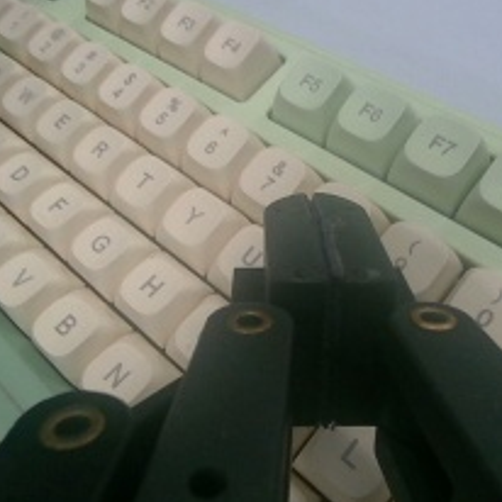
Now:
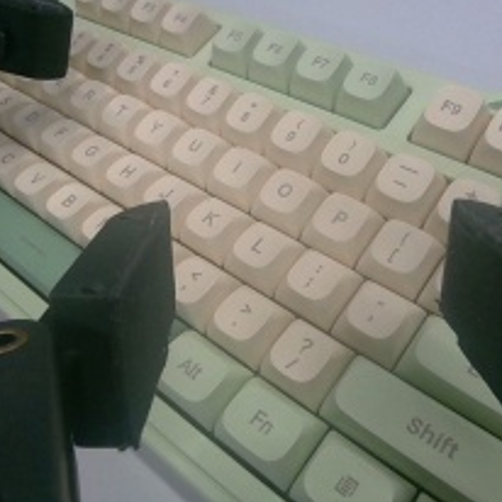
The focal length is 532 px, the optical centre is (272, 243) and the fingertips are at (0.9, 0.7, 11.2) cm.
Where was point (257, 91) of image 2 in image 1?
[339, 170]
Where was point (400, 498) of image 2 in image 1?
out of view
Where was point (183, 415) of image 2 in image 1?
out of view
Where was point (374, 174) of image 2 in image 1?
out of view
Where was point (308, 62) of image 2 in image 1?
[423, 142]
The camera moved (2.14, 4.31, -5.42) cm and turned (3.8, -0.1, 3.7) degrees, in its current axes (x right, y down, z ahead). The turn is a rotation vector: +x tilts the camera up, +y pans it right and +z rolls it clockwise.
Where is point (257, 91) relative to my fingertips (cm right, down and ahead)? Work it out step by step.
Match in image 1: (339, 170)
Lens distortion: small
With the camera's turn undone = (339, 170) rotated by (-3.8, 0.1, -3.7) degrees = (336, 201)
Disparity in y = 201 - 91 = 110 px
Pixels from centre = 201 - 243 = -42 px
Depth = (focal length * move down - pixels from centre * move ahead) / disparity = (532 * 4.31 - (-42) * (-5.42)) / 110 = (2292.92 - 227.64) / 110 = 2065.28 / 110 = 18.8 cm
Right of the camera = (x - centre x) * depth / focal length = (257 - 272) * 18.8 / 532 = -0.5 cm
Down from the camera = (y - centre y) * depth / focal length = (91 - 243) * 18.8 / 532 = -5.4 cm
From the fingertips = (right, down, depth) - fingertips = (-0.5, -5.4, 18.8) - (0.9, 0.7, 11.2) = (-1.4, -6.1, 7.6) cm
Would closing now pinch that exact spot? no
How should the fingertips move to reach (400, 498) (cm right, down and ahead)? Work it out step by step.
Match in image 1: out of view, so can't triangulate
Depth: about 10.9 cm
Right of the camera = (x - centre x) * depth / focal length = (400 - 272) * 10.9 / 532 = 2.6 cm
Down from the camera = (y - centre y) * depth / focal length = (498 - 243) * 10.9 / 532 = 5.2 cm
From the fingertips = (right, down, depth) - fingertips = (2.6, 5.2, 10.9) - (0.9, 0.7, 11.2) = (1.7, 4.5, -0.3) cm
Would closing now pinch that exact spot? no
